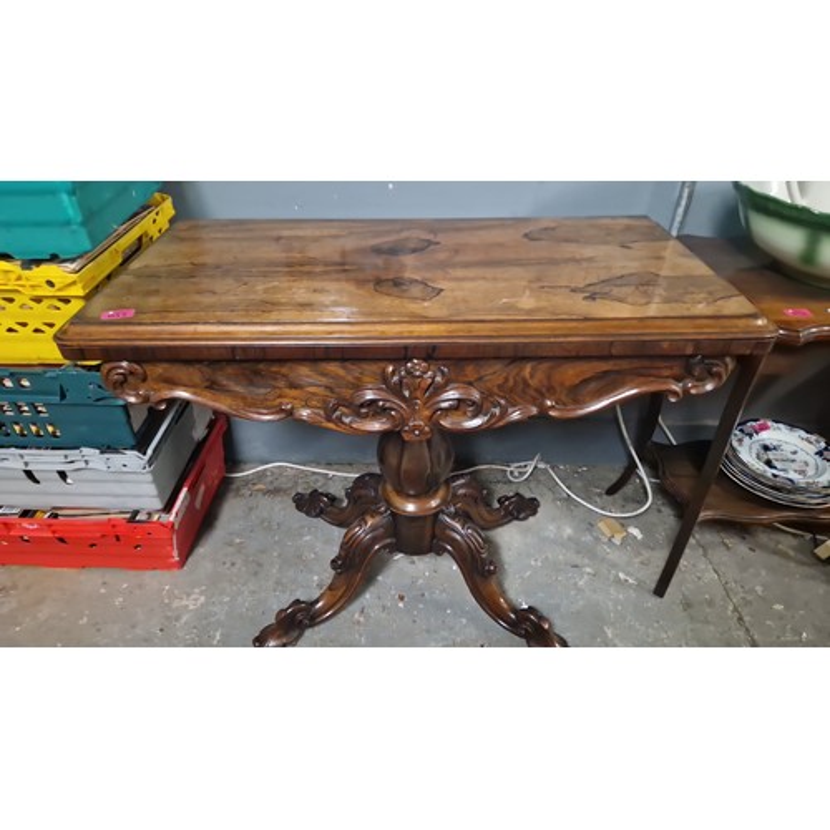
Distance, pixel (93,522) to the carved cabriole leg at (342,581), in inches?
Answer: ~16.6 in
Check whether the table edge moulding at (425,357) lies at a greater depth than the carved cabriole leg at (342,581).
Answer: no
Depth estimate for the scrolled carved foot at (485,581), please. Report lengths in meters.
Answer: That's 1.189 m.
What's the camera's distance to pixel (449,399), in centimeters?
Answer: Roughly 88.4 cm from the viewpoint.
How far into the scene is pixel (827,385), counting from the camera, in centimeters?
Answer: Somewhere near 142.1 cm.
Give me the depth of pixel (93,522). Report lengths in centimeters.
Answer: Depth: 121.0 cm.
